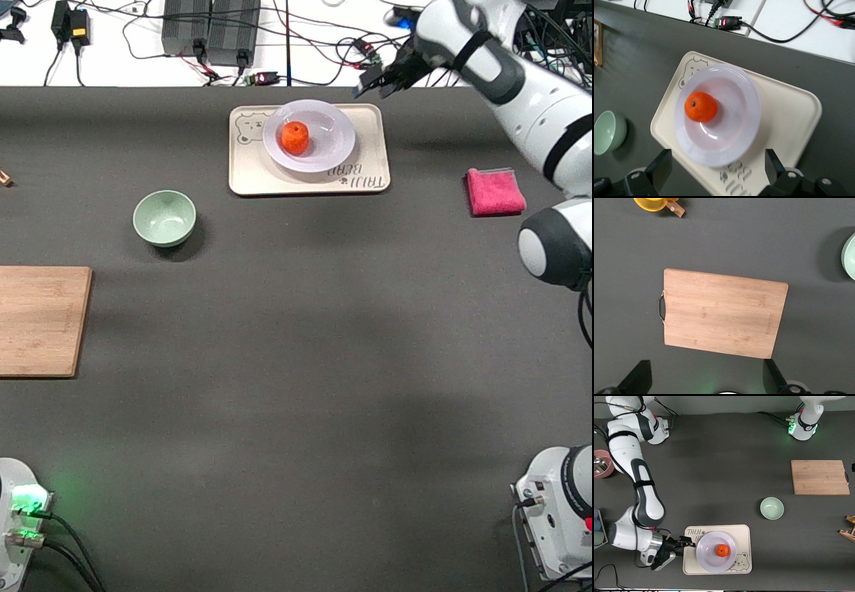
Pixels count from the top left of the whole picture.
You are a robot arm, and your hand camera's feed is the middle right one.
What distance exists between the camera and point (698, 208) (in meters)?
0.463

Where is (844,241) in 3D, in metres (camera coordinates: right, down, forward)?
(0.288, -0.131, 0.466)

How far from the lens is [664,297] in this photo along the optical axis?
0.537 metres

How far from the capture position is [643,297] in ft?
1.794

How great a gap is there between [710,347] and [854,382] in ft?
1.508

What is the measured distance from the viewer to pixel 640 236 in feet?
1.615

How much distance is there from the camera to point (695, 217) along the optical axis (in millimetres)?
469

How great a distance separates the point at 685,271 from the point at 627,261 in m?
0.163

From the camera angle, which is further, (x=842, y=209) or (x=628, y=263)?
(x=628, y=263)

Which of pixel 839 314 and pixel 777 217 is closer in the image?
pixel 777 217

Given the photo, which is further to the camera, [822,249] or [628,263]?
[628,263]

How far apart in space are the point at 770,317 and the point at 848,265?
0.747 feet

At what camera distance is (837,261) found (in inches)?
18.95

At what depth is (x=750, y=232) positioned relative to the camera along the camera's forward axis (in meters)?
0.473

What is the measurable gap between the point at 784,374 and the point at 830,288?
0.297 metres

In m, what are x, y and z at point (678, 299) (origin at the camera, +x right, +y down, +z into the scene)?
(-0.128, 0.008, 0.535)

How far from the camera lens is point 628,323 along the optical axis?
0.579 meters

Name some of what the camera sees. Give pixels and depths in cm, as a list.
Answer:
- board (723,320): 54.5 cm
